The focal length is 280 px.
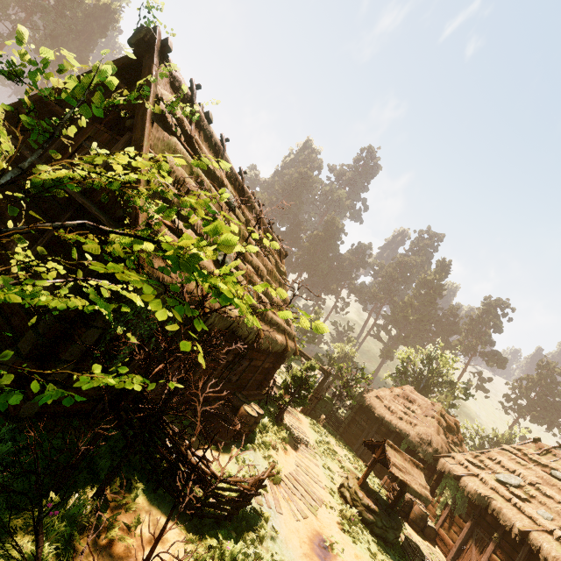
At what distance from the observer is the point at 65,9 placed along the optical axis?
185 feet

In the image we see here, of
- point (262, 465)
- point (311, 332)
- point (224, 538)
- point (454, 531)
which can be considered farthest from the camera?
point (311, 332)

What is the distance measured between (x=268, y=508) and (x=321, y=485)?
4.63 metres

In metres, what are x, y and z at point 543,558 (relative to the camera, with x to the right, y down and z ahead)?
(9.50, 10.07, 10.15)

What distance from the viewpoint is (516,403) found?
5044 cm

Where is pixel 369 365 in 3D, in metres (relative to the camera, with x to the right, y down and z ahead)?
(24.64, 23.67, 77.69)

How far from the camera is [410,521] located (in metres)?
14.1

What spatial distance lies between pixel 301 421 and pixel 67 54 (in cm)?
1969

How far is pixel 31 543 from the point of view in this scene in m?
3.60

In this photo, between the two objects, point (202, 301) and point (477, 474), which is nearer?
point (202, 301)

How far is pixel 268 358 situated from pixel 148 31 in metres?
12.4

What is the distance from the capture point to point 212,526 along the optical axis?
5492mm

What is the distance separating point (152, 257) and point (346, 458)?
57.9ft

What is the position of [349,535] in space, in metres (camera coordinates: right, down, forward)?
(2.19, 8.12, 8.95)

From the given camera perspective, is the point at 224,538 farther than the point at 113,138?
No

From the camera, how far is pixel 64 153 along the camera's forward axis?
24.1 ft

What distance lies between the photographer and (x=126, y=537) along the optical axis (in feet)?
14.4

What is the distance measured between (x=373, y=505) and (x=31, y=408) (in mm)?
11519

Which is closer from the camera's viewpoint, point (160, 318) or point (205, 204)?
point (160, 318)

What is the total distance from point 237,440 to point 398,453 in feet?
22.2

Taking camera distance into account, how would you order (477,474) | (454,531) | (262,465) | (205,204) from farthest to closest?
(477,474) > (454,531) > (262,465) > (205,204)

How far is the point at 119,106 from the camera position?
731 centimetres

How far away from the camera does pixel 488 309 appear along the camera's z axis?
2276 inches
